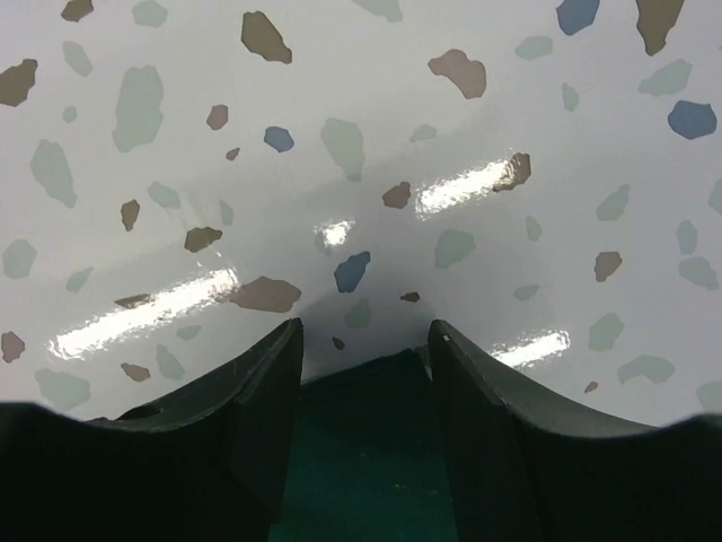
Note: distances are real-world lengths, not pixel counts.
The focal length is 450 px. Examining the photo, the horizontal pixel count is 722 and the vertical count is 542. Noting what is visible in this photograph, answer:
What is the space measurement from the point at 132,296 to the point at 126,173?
41 mm

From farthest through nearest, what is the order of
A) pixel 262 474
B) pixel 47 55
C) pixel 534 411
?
1. pixel 47 55
2. pixel 262 474
3. pixel 534 411

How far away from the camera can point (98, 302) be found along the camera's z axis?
0.496 ft

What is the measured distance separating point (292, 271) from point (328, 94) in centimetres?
5.9

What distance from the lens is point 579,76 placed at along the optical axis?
0.141m

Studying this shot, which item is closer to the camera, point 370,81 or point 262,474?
point 262,474

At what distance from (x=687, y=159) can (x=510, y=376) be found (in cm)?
10.7

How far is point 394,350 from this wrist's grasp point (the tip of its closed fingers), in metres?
0.013

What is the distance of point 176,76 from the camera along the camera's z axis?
0.140 meters

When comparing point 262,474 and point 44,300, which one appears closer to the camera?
point 262,474

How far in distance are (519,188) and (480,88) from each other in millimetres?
34

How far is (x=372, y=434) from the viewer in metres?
0.155

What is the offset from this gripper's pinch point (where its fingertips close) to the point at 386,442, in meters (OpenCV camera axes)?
(0.007, 0.039, 0.005)

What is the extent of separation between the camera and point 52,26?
138mm

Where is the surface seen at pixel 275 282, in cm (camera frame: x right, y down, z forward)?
(-3.2, 0.2, 15.0)

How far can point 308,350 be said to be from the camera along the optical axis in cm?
15.4

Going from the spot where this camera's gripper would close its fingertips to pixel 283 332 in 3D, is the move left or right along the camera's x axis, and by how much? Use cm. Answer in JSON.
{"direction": "left", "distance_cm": 2.4}

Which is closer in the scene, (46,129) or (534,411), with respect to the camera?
(534,411)

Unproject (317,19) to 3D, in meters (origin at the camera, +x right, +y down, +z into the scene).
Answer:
(-0.016, -0.081, 0.138)

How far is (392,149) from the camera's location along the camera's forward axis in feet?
0.472

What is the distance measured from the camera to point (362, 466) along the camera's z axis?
0.156 metres

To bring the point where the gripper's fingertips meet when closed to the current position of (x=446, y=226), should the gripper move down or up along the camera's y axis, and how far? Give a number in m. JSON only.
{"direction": "up", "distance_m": 0.035}

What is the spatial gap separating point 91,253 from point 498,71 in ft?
0.481

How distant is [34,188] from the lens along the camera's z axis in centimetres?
14.5

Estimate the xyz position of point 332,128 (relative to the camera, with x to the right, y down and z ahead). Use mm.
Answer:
(-12, -48, 143)

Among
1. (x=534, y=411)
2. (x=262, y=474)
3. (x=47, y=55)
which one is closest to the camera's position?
(x=534, y=411)

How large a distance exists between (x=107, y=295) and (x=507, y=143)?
0.143m
